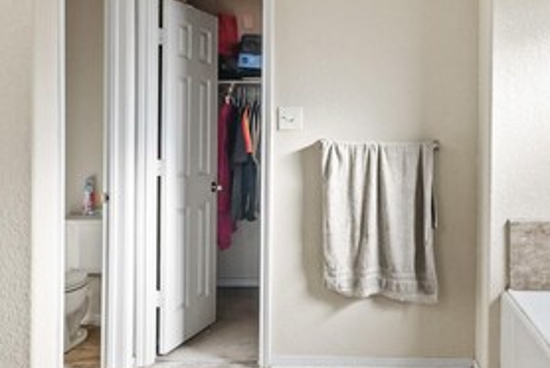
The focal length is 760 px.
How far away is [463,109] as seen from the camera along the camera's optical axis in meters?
3.92

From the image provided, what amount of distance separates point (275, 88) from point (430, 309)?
1.43m

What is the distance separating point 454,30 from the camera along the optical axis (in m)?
3.90

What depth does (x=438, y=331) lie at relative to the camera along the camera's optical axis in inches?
159

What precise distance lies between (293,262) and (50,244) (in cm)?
134

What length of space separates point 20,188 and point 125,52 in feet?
3.92

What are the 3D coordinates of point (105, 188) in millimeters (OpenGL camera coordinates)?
(-838, -19, -4009)

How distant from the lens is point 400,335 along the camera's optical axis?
160 inches

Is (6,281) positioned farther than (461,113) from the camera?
No

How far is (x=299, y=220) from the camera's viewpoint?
4122 mm

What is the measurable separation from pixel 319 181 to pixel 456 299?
37.8 inches

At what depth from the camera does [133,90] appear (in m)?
4.07

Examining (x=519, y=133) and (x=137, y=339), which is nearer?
(x=519, y=133)

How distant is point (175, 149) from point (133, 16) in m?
0.76

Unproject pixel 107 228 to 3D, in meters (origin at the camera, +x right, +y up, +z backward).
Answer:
(-0.83, -0.22, -4.04)

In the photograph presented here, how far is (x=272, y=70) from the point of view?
4014mm

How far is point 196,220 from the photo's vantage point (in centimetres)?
473

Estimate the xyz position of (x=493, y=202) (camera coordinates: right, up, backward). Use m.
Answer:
(1.04, -0.09, -3.54)

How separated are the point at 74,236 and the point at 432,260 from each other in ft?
7.45

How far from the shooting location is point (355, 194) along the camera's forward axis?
3968 millimetres
